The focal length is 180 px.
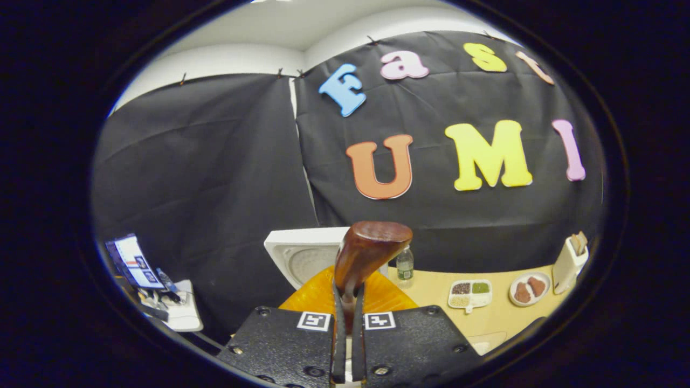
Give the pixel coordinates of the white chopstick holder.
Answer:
(568, 263)

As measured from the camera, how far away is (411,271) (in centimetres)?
52.6

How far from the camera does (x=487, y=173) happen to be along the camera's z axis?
1.638ft

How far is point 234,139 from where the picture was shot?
772 millimetres

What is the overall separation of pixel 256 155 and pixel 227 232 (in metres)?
0.530

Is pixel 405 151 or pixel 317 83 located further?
pixel 317 83

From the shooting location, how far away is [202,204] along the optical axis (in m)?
0.723

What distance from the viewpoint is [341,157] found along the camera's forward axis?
0.844 meters

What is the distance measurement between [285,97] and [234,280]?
1318 millimetres

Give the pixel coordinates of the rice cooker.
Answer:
(302, 253)

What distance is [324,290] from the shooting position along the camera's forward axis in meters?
0.101

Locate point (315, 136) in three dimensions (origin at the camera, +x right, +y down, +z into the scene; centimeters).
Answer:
(-17.6, -38.5, 88.1)

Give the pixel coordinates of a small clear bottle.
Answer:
(405, 264)

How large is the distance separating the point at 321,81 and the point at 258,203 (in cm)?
88.2

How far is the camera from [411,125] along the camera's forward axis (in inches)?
25.23

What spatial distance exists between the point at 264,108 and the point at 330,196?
714mm

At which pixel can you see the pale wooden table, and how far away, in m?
(431,291), 0.486 m

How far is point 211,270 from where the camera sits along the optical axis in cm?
71.8

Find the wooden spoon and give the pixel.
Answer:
(367, 258)

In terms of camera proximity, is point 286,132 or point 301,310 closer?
point 301,310

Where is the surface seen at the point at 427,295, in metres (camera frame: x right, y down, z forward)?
(0.283, 0.392, 0.472)

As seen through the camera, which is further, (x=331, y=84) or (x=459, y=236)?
(x=331, y=84)
